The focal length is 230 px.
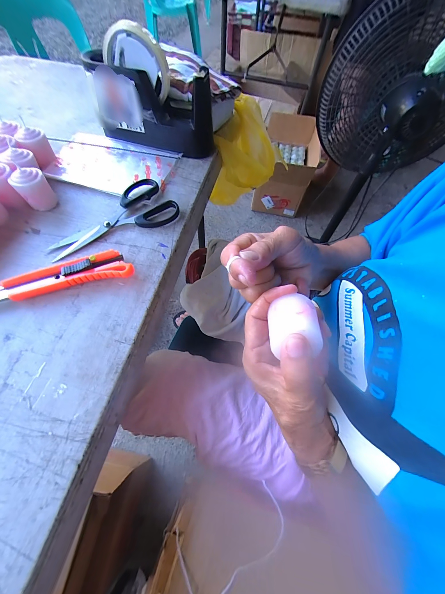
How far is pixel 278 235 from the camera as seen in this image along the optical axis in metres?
0.19

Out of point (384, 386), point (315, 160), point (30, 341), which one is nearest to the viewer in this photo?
point (384, 386)

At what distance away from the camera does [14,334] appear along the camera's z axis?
0.774ft

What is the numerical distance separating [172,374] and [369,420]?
232 millimetres

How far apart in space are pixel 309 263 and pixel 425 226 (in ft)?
0.34

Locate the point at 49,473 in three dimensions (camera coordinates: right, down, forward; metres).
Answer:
(-0.143, 0.146, 0.189)

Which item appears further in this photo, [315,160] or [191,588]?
[315,160]

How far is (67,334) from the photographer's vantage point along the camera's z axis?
24.0cm

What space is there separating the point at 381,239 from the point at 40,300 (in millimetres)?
401

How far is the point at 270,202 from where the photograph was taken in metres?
1.28

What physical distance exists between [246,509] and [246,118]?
684 millimetres

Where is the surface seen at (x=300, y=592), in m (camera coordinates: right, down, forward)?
(0.090, 0.343, 0.265)

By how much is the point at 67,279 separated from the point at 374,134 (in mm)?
922

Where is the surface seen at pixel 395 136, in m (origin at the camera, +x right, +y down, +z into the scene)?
(0.441, -0.408, 0.584)

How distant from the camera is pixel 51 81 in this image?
1.701ft

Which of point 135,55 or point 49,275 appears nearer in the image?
point 49,275

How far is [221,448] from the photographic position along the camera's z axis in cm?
30.7

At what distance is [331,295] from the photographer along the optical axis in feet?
0.85

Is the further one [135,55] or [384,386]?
[135,55]

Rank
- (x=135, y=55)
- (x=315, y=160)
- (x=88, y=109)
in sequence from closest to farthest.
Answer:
1. (x=135, y=55)
2. (x=88, y=109)
3. (x=315, y=160)

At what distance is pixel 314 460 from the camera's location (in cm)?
19.6

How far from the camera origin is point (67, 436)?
0.20 metres

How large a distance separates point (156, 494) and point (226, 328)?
72.7 cm
